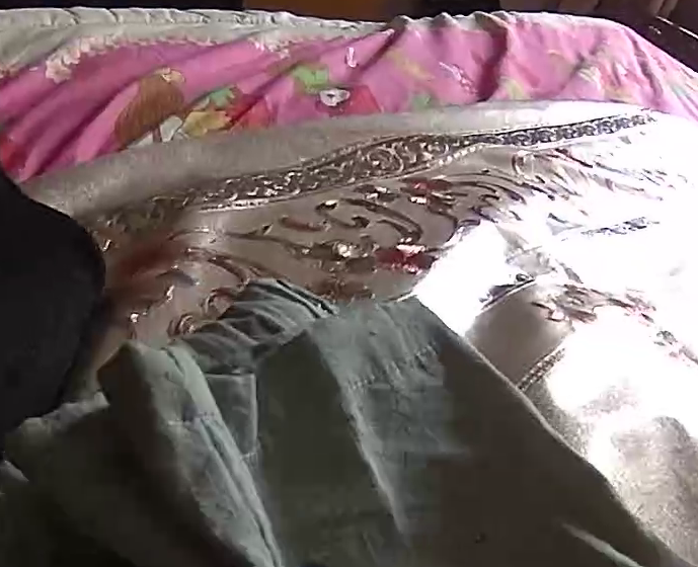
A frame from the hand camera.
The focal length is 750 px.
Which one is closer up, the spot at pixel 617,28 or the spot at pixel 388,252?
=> I'd say the spot at pixel 388,252.
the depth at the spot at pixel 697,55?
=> Roughly 65.0 inches.
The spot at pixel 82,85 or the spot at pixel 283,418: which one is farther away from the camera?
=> The spot at pixel 82,85 is further away.
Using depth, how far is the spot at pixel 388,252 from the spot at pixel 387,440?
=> Estimated: 6.0 inches.
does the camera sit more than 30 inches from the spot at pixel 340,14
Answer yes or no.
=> yes
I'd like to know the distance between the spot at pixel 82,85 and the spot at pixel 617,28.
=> The distance is about 40.0 inches.
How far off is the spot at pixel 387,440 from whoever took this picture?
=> Its depth is about 6.4 inches.
